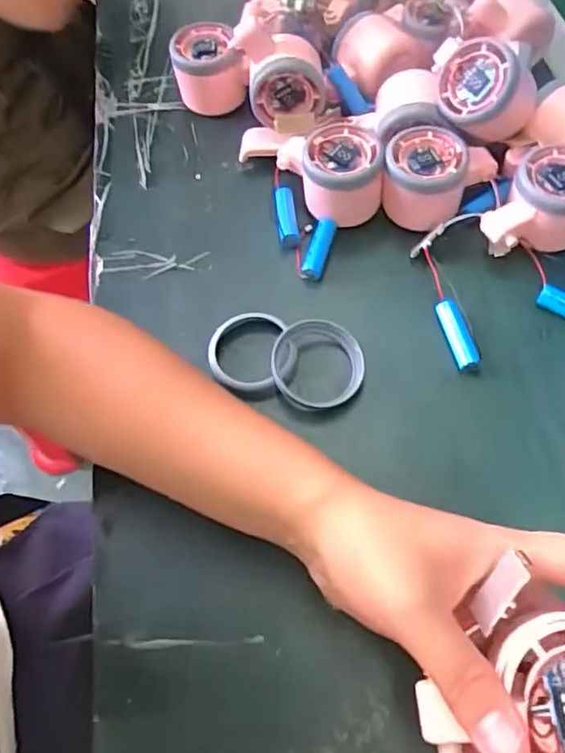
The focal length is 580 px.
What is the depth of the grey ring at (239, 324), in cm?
38.2
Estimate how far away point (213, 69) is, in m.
0.47
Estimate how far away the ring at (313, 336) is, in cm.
37.3
